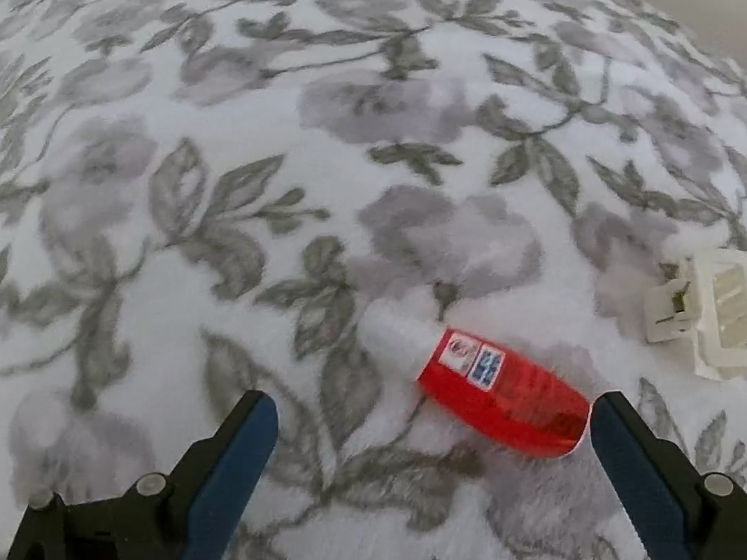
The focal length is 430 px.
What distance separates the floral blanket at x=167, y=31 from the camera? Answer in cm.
18
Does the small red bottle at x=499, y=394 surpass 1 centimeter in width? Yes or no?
Yes.
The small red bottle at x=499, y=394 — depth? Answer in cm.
12
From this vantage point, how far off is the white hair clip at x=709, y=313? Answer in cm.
14
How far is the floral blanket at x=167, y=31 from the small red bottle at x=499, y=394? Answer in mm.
257
